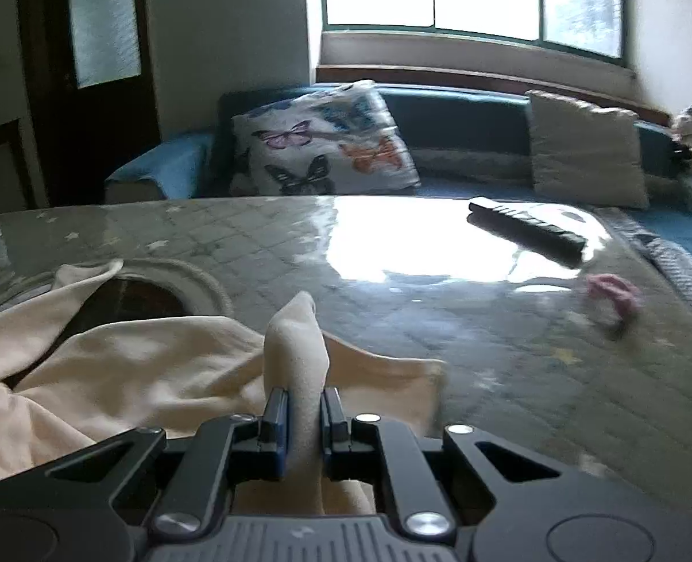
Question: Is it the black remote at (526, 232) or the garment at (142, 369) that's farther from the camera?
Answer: The black remote.

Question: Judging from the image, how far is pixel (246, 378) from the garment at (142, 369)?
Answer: 80 millimetres.

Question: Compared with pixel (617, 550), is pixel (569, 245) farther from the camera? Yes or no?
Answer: Yes.

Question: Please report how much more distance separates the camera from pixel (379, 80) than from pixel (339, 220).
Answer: 1557 millimetres.

